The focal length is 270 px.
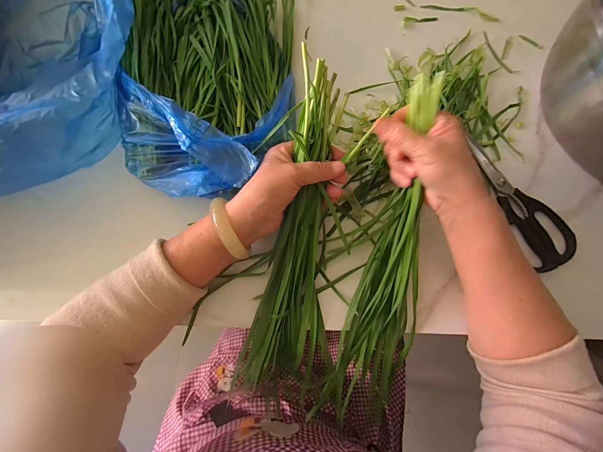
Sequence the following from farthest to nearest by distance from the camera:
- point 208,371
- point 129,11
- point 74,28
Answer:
point 208,371
point 74,28
point 129,11

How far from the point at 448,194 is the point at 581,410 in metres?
0.23

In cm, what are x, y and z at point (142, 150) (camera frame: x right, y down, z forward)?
(-18.3, -8.7, 30.5)

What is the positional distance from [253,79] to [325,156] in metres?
0.16

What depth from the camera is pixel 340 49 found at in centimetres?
41.4

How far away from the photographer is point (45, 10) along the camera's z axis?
1.171ft

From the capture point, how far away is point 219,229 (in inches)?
10.25

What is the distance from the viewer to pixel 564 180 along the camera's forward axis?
36.0 centimetres

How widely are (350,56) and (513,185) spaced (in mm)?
300

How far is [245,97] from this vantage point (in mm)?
340

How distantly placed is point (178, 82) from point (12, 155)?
0.19 m

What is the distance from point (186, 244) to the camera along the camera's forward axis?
0.26 m

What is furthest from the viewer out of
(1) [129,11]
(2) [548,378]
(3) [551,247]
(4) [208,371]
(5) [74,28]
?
(4) [208,371]

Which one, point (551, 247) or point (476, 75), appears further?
point (476, 75)

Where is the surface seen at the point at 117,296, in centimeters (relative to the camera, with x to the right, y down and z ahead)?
(-17.3, 6.6, 24.9)

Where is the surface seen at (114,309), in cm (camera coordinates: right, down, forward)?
(-17.5, 7.8, 24.7)

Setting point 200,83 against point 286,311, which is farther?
point 200,83

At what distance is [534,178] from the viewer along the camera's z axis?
1.201 ft

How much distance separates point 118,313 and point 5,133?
20.8cm

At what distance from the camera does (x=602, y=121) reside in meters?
0.32

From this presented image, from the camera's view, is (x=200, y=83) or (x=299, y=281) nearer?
(x=299, y=281)

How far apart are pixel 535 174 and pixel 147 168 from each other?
0.50m

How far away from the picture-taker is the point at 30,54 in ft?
1.18
